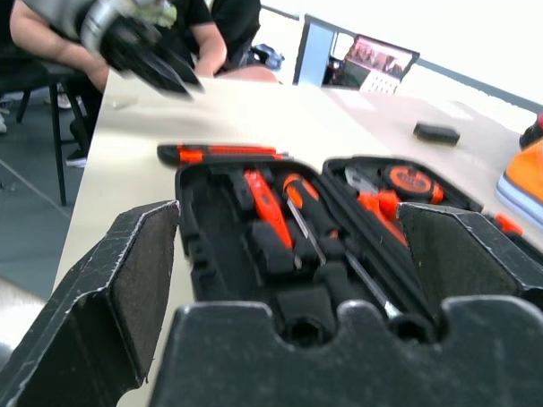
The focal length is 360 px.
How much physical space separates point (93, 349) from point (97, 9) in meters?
0.369

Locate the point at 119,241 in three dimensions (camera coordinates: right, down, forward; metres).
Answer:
(-0.029, 0.007, 0.067)

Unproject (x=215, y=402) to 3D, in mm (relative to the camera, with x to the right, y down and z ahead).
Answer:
(-6, 22, 39)

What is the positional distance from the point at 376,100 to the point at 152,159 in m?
0.526

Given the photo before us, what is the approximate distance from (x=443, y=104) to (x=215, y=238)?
29.77 inches

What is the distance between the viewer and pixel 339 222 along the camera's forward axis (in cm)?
29.7

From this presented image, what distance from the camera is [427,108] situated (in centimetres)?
75.9

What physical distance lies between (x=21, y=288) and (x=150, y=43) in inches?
11.53

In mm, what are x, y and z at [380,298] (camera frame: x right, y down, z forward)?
(73, 64, 238)

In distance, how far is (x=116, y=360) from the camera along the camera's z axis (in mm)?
63

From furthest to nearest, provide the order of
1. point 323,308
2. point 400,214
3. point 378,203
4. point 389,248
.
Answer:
point 378,203, point 389,248, point 323,308, point 400,214

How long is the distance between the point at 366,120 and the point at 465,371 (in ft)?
1.990

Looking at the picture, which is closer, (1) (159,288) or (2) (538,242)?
(1) (159,288)

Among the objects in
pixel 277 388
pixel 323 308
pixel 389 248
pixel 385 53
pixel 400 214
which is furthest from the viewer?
pixel 385 53

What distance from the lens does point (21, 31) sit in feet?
2.729

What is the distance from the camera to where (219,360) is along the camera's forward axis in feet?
0.145

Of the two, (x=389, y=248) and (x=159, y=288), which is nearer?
(x=159, y=288)

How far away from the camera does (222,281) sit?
0.219m

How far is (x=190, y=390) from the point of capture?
0.041 metres

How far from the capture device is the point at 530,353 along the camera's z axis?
44 mm

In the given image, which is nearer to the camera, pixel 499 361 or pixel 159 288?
pixel 499 361

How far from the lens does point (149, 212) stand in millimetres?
80

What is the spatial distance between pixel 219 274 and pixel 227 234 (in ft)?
0.192
